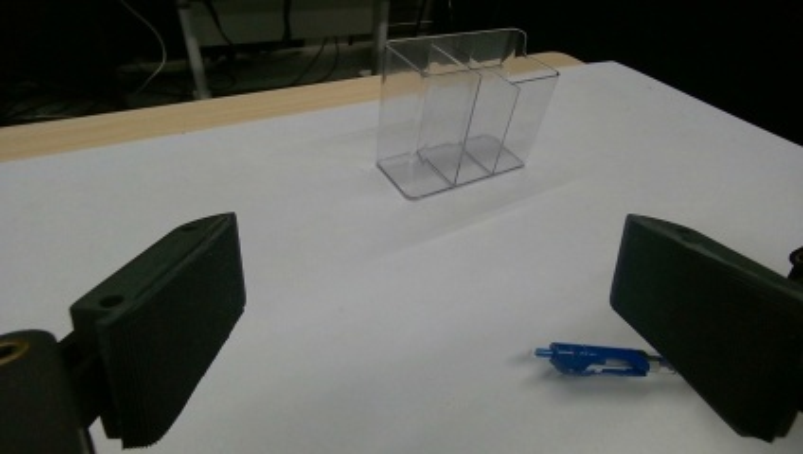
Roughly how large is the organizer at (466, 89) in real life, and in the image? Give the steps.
Real size ≈ 13.4 cm
Edge pixels: (379, 121), (546, 104)
Size in pixels = √((546 - 379)² + (121 - 104)²) = 168 px
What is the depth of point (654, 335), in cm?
8.6
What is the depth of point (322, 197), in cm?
31.4
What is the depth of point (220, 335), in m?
0.084
